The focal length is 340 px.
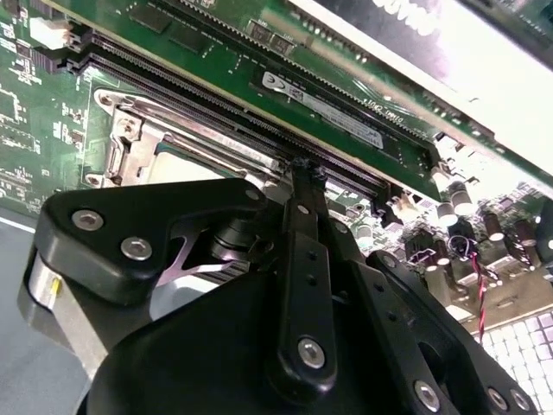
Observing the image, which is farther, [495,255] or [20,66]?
[495,255]

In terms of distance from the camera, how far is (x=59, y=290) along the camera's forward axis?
7.2 cm

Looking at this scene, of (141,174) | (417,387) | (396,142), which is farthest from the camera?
(141,174)

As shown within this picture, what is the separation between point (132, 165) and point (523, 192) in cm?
17.9

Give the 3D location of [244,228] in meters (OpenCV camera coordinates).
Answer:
(-0.010, 0.007, 0.107)

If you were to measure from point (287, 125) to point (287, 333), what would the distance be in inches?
2.42

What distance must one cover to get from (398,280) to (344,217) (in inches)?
2.74

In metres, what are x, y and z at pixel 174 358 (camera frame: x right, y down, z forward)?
(-0.017, 0.026, 0.057)

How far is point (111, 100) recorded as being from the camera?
0.464 feet

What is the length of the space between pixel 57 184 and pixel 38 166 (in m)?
0.014

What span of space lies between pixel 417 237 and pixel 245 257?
0.110 m

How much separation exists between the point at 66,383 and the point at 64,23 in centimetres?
17.3

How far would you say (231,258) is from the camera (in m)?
0.109

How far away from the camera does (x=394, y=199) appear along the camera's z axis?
14.6cm

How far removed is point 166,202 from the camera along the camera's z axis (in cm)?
8.9

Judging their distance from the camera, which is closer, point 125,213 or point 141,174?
point 125,213

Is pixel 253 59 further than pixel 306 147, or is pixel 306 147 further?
pixel 306 147

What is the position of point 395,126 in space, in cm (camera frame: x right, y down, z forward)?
(4.7, -3.1, 13.3)

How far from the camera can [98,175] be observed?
177 mm

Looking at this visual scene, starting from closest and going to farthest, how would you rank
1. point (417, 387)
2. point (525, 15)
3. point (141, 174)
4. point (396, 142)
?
1. point (417, 387)
2. point (525, 15)
3. point (396, 142)
4. point (141, 174)

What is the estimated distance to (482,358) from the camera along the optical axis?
0.086 metres

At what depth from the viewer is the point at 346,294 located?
0.093 m

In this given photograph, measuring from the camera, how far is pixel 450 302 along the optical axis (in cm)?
17.7
